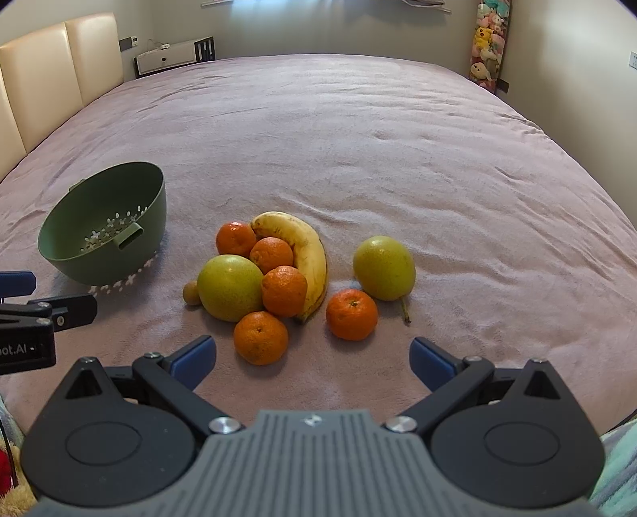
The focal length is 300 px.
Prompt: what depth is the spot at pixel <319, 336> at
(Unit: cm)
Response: 27.7

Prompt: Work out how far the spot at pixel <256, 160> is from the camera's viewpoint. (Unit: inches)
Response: 19.7

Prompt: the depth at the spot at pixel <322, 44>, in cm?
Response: 185.8

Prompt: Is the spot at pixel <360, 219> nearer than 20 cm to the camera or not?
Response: no

